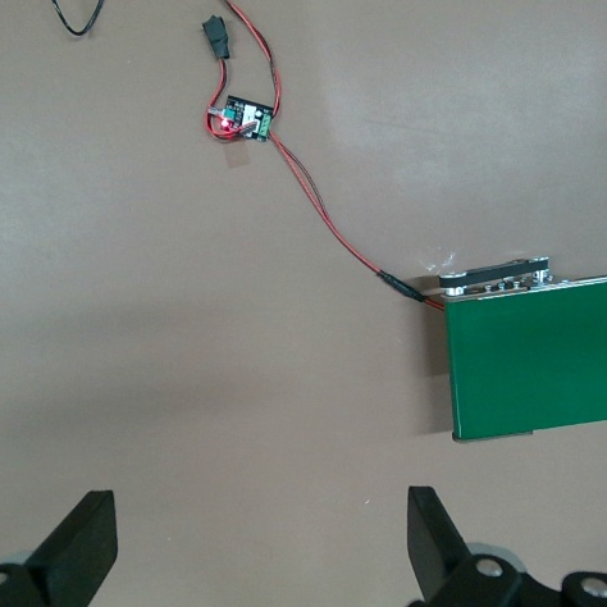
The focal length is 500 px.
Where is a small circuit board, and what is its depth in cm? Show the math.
Position in the image: (242, 112)
Opposite edges: (223, 111), (269, 126)
Apparent size = √((269 − 223)² + (126 − 111)²) = 48 px
Actual size ≈ 5.0 cm
Depth = focal length × actual size ÷ apparent size = 500 × 5.0 ÷ 48 = 52.1 cm
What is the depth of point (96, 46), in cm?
50.2
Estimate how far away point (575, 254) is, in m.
0.55
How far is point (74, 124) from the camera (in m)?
0.52
